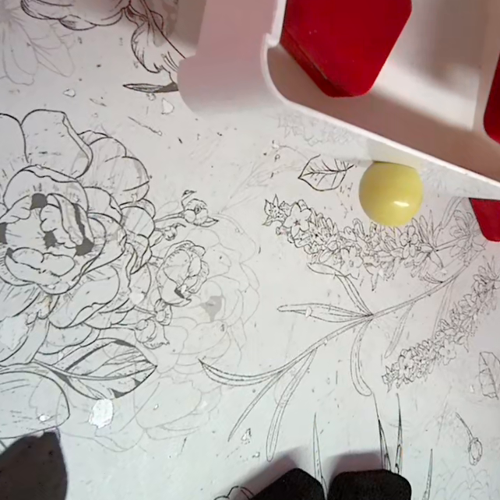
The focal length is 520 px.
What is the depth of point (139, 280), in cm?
26.5
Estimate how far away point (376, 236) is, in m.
0.371
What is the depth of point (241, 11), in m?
0.176
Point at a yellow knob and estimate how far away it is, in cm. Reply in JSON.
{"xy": [389, 183], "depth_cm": 23.1}
